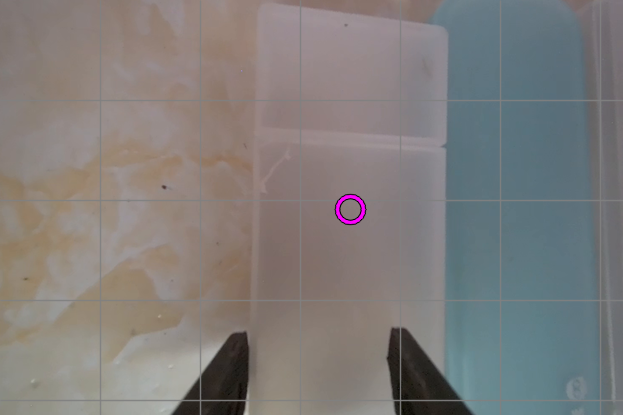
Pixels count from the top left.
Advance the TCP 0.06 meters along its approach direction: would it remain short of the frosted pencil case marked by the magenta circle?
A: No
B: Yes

A: No

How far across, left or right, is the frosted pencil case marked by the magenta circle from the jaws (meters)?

right: 0.013 meters

